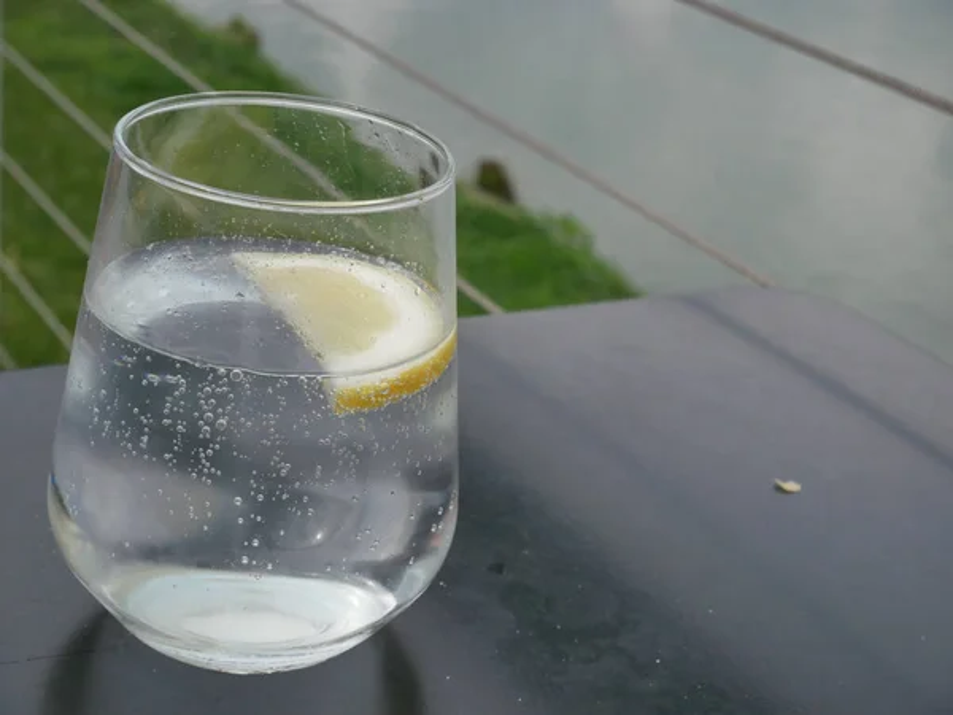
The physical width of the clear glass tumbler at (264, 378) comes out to 0.08 m.
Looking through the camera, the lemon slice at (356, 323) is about 0.43 m away.
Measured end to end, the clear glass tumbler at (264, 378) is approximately 0.12 m.
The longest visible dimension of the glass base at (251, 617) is 0.06 m.
